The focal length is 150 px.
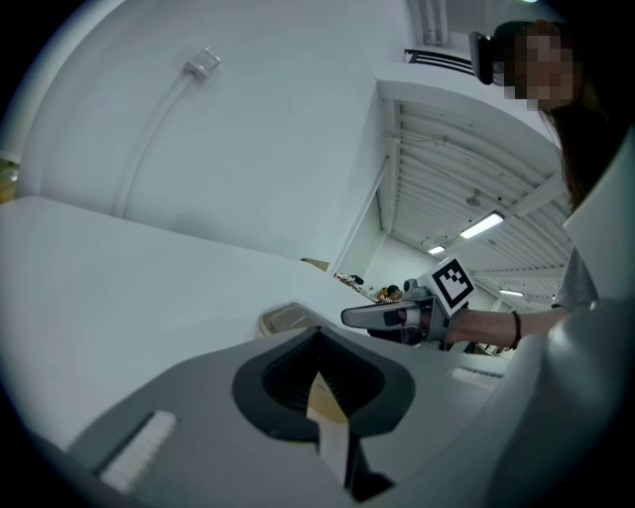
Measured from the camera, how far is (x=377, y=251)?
527.9cm

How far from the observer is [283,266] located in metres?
0.608

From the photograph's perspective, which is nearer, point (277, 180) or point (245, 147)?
point (245, 147)

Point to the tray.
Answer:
[283,318]

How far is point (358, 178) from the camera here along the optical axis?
4.680 feet

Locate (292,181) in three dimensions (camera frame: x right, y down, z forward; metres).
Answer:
(-0.132, -0.382, 0.748)

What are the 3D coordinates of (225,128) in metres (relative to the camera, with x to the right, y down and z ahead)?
(-0.309, -0.421, 0.373)

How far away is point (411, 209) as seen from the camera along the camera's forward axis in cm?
331.9

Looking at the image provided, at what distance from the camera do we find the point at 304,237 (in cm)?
109.9

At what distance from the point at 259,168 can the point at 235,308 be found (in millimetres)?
561

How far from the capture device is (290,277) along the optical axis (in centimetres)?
54.2

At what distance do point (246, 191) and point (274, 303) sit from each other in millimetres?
479

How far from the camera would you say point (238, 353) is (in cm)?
6.1

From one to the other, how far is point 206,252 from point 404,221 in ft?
16.111

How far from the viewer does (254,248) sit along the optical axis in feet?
2.437

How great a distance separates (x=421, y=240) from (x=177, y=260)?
5.706 meters

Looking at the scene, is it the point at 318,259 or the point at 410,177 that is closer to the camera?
the point at 318,259

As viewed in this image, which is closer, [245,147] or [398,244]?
[245,147]
